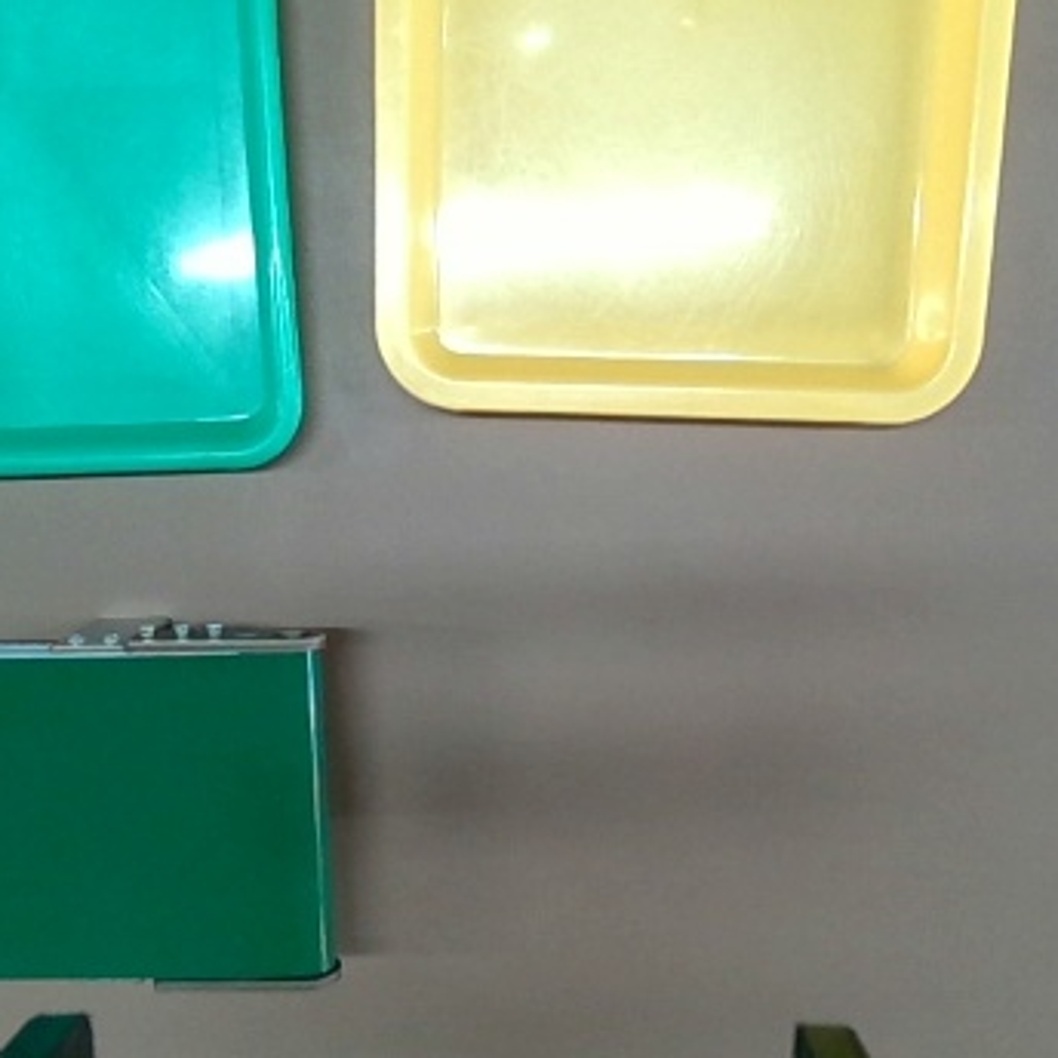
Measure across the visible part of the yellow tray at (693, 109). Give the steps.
True span: about 26.4 cm
Opposite edges: (379, 150), (998, 150)
Apparent span = 998 - 379 = 619 px
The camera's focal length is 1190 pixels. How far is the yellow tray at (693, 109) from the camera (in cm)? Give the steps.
Depth = focal length * true span / apparent span = 1190 * 26.4 / 619 = 50.8 cm
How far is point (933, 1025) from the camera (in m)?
0.604
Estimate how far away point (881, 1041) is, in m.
0.606
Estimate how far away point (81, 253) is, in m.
0.534
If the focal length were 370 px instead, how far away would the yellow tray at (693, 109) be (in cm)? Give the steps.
Depth = focal length * true span / apparent span = 370 * 26.4 / 619 = 15.8 cm
